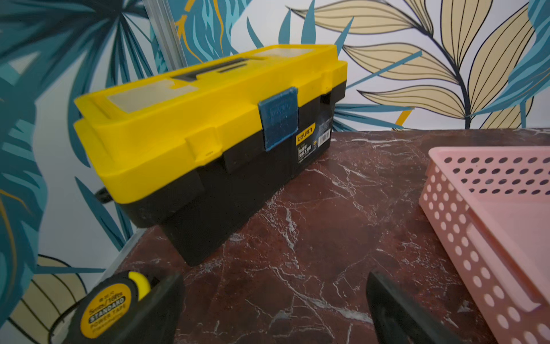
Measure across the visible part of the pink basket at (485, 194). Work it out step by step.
Physical size ~ 17.4 cm
Opposite edges: (484, 147), (484, 318)
Apparent size = 318 - 147 = 171 px
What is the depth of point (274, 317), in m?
0.197
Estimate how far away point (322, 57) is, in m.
0.281
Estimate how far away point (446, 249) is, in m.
0.223
